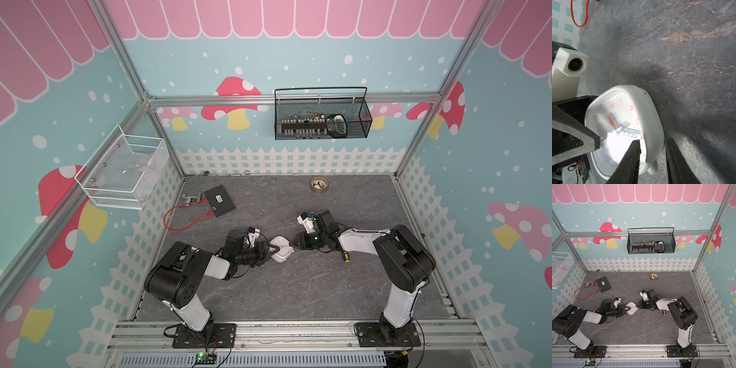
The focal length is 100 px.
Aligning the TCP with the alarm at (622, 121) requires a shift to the left.
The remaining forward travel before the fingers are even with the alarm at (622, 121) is 1.4in.
